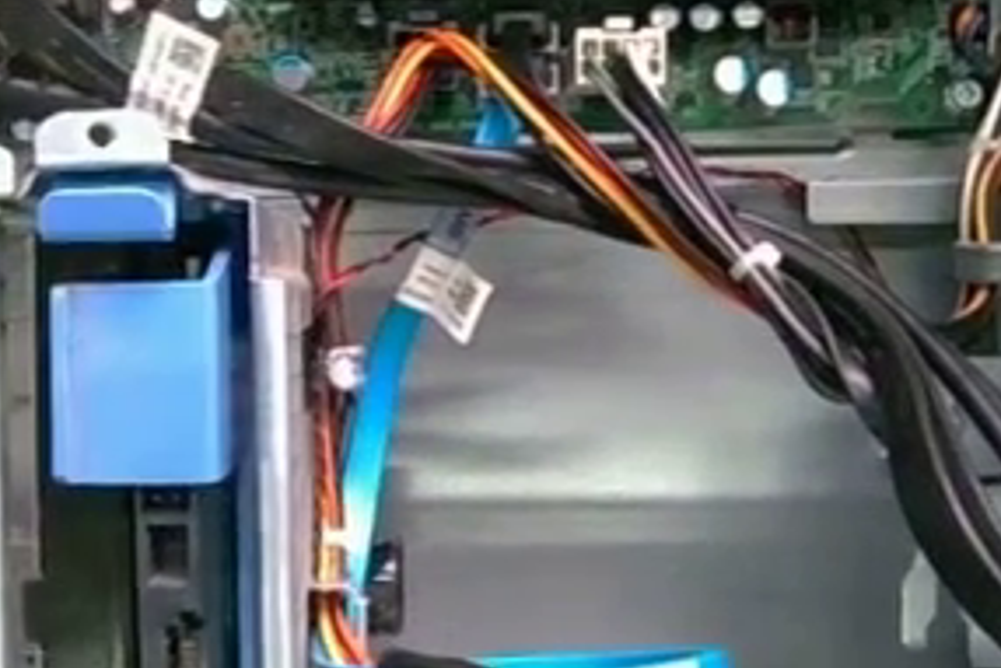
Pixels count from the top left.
gripper opening for the blue block at (138,344)	2 cm.
range to the blue block at (138,344)	18 cm.
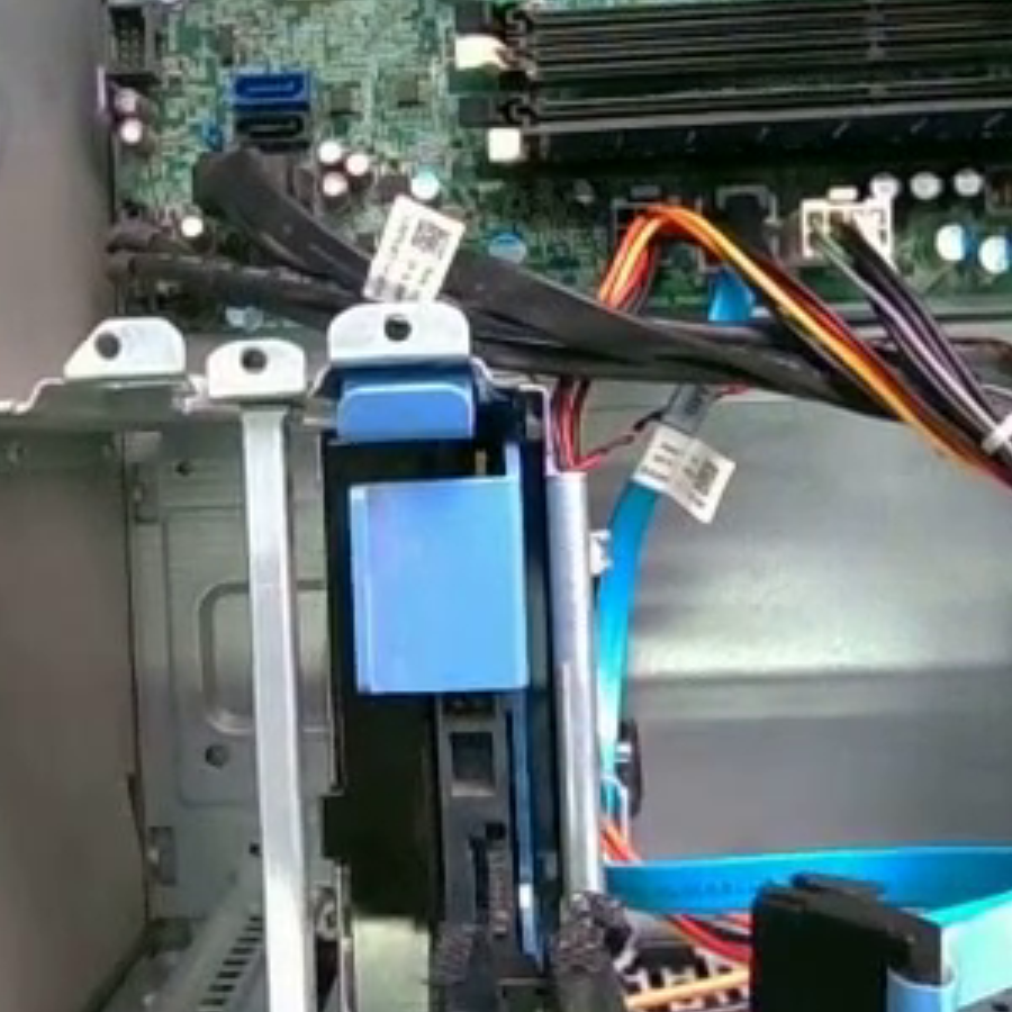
range to the blue block at (433,548)	16 cm.
